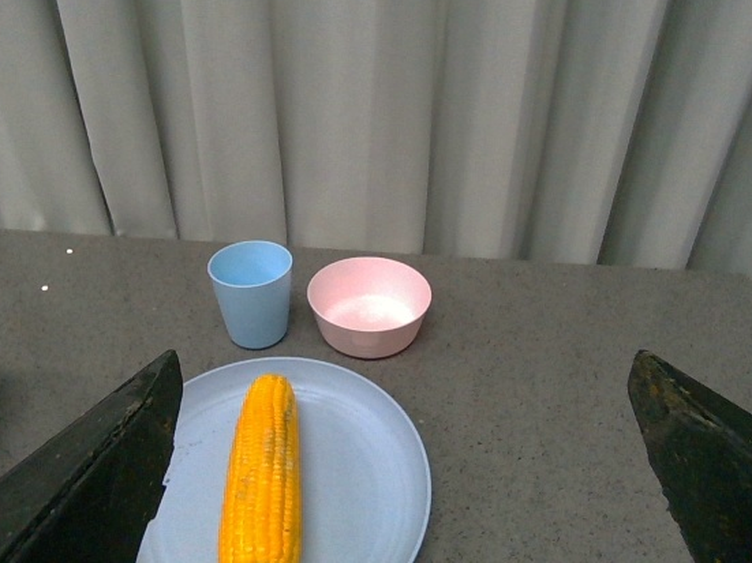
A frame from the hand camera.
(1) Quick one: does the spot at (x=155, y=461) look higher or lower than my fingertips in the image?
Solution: Lower
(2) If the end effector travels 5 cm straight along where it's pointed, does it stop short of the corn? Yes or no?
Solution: Yes
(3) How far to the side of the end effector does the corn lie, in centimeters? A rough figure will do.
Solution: Left 6 cm
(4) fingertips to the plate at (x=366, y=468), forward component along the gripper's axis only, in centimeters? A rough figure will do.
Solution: 18 cm
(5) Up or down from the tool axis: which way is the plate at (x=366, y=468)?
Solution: Down
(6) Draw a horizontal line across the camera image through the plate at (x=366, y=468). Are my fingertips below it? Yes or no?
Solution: No
